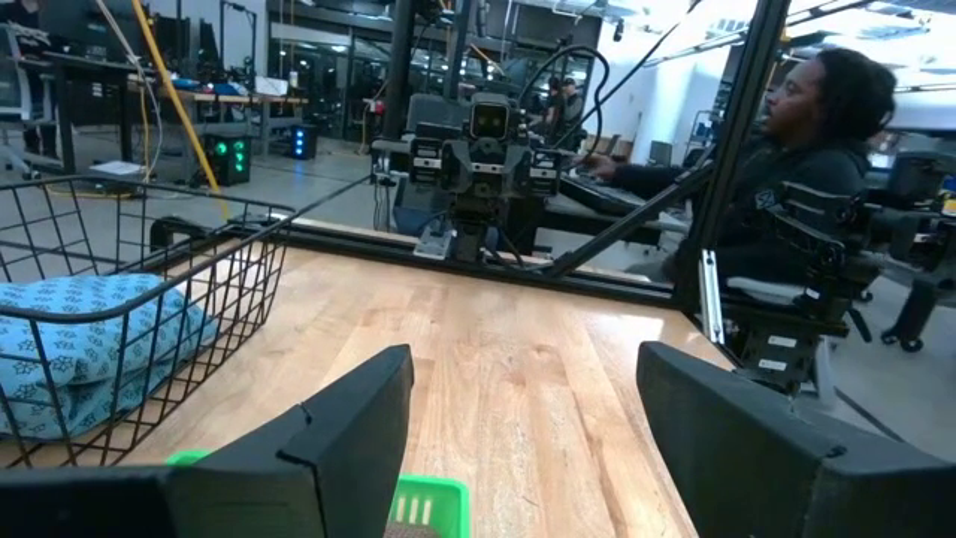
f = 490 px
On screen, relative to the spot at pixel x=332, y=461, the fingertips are higher.
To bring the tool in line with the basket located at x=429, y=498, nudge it left.
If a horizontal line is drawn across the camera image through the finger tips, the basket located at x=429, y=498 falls below it.
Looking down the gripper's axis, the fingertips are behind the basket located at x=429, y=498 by 106mm.
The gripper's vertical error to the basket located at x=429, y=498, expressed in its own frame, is 147mm down.
